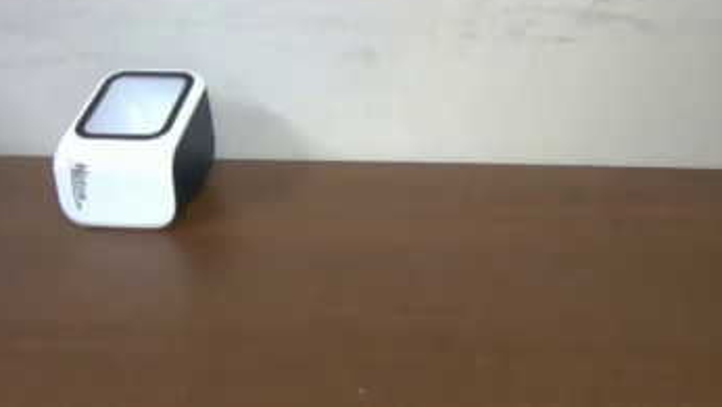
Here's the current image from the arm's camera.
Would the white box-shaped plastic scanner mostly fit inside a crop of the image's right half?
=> no
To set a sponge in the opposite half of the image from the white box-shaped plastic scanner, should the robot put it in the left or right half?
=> right
